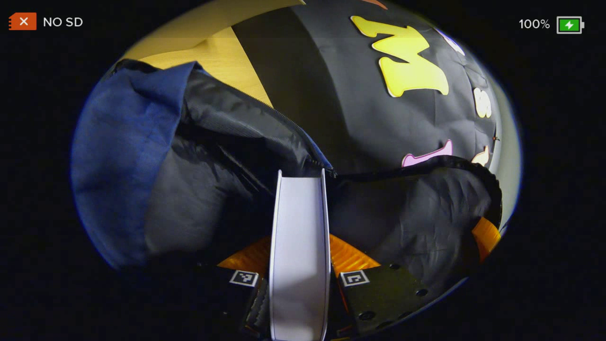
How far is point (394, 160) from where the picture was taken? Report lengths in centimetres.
Around 44.4cm.
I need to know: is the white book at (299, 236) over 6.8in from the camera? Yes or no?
no
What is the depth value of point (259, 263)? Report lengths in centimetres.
It's 8.2cm away.
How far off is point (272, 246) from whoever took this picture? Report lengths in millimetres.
89mm from the camera.
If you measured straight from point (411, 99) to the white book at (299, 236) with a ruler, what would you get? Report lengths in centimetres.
Around 50.3cm.
